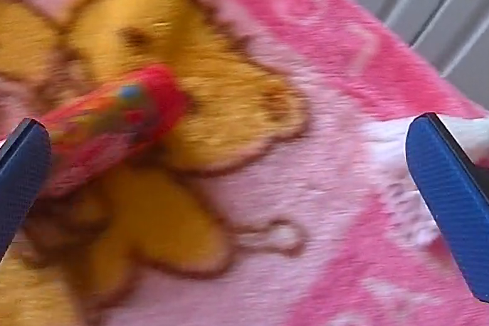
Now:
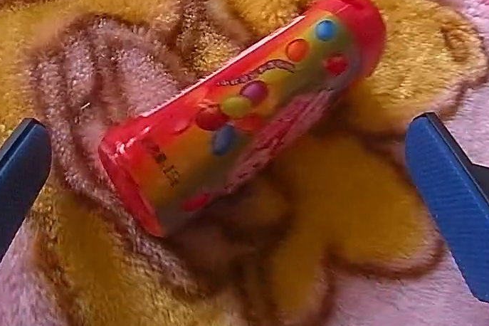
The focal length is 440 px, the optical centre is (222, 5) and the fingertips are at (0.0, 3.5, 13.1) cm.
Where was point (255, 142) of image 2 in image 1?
[67, 162]
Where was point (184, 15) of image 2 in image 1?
[53, 75]
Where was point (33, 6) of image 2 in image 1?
out of view
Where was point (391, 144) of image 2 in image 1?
[194, 179]
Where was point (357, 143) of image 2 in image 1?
[165, 175]
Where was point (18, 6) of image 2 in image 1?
out of view
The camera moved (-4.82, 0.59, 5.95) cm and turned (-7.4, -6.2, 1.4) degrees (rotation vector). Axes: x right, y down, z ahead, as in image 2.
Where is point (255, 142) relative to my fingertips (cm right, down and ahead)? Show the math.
In image 1: (67, 162)
Lens distortion: too large to triangulate
Depth by eye ~ 10.4 cm
Right of the camera ~ 0.8 cm
Down from the camera ~ 3.4 cm
From the fingertips = (right, down, depth) - fingertips = (0.8, 3.4, 10.4) - (0.0, 3.5, 13.1) = (0.8, -0.1, -2.7) cm
Between the fingers? maybe
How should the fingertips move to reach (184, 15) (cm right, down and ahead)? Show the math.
In image 1: (53, 75)
Lens distortion: too large to triangulate
Depth by eye ~ 15.9 cm
Right of the camera = (x - centre x) * depth / focal length = (184 - 222) * 15.9 / 440 = -1.4 cm
Down from the camera = (y - centre y) * depth / focal length = (15 - 5) * 15.9 / 440 = 0.4 cm
From the fingertips = (right, down, depth) - fingertips = (-1.4, 0.4, 15.9) - (0.0, 3.5, 13.1) = (-1.4, -3.1, 2.8) cm
Between the fingers? no
